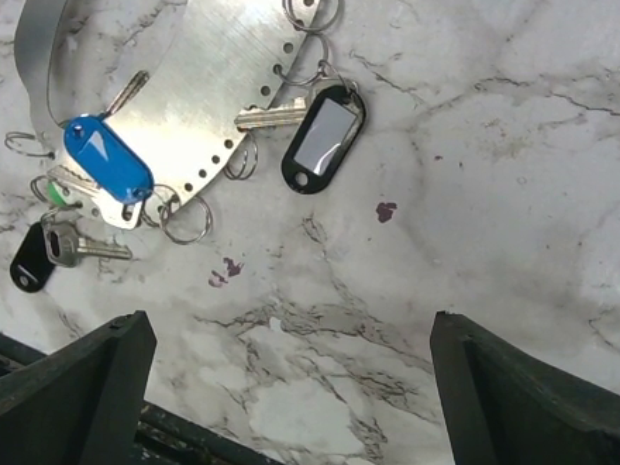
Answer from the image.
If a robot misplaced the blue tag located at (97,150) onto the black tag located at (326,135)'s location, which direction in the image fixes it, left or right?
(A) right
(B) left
(B) left

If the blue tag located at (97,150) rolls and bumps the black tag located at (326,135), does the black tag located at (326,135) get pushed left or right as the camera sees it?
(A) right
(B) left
(A) right

